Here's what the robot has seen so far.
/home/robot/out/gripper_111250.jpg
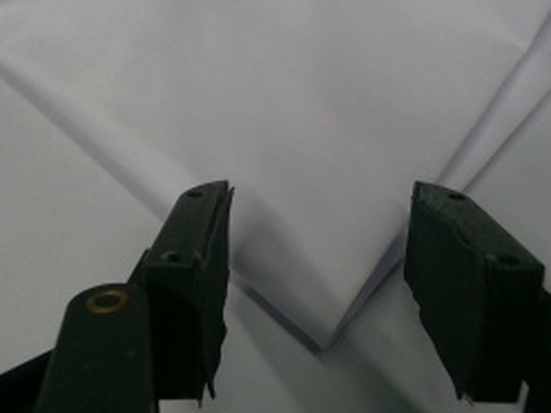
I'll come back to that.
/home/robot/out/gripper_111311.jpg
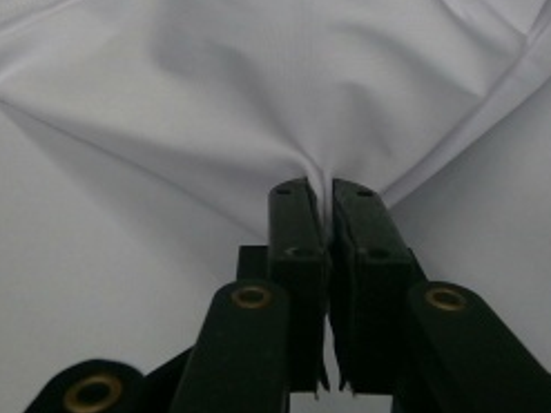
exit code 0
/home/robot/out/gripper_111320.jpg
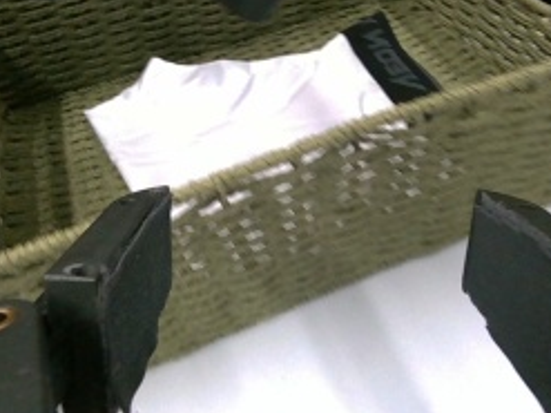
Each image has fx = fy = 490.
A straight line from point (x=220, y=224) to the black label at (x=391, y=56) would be 25.6 cm long.
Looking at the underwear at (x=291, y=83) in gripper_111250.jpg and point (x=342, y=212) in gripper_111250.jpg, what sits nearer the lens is point (x=342, y=212) in gripper_111250.jpg.
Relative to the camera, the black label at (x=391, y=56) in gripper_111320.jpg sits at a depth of 38.3 cm.
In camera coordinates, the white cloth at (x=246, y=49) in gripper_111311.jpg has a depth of 16.2 cm.
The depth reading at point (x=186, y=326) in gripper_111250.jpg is 6.7 cm.
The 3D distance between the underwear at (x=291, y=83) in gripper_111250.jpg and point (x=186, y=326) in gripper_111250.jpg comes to 7.9 cm.
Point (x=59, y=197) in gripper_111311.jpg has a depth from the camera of 15.2 cm.
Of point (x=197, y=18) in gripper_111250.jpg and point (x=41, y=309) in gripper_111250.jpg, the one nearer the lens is point (x=41, y=309) in gripper_111250.jpg.
